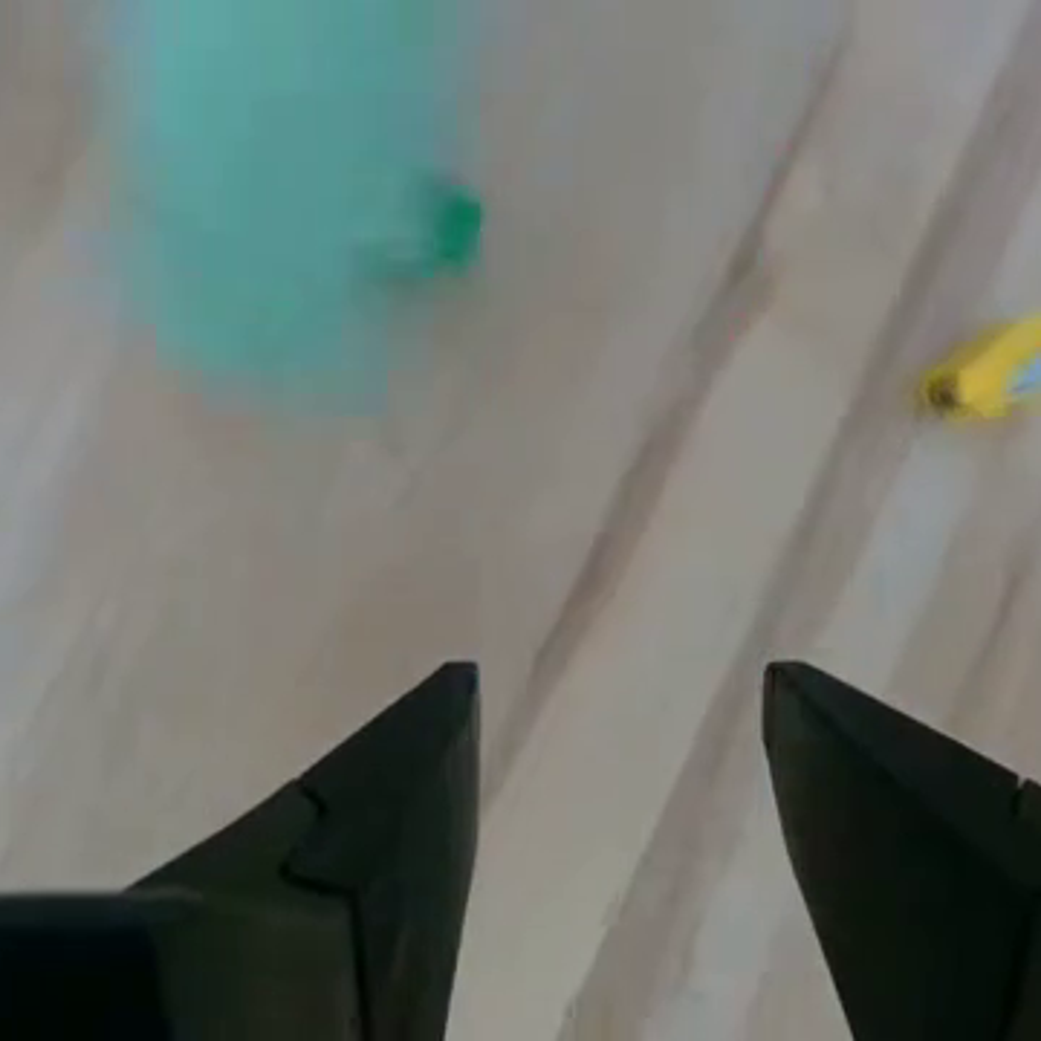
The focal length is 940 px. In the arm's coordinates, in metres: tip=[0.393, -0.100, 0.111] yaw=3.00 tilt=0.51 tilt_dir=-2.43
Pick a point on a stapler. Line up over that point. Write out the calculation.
Stapler: at (996, 368)
Going straight down, the gripper lands at: (409, 628)
Error right in the image ≈ 0.151 m
Error up in the image ≈ 0.065 m
Image right, in the arm's axes = (cos(yaw), sin(yaw)) = (cos(3.00), sin(3.00)) = (-0.990, 0.141)
Image up, in the arm's axes = (-sin(yaw), cos(yaw)) = (-0.141, -0.990)
Move = error right × image right + error up × image up = 0.151 × (-0.990, 0.141) + 0.065 × (-0.141, -0.990) = (-0.159, -0.043) m
Goal = tip + move = (0.393, -0.100) + (-0.159, -0.043) = (0.234, -0.143) m
Distance to move = √((-0.159)² + (-0.043)²) = 0.165 m
Lined up before moving (within 0.02 m)? 0.165 ≥ 0.02, so no
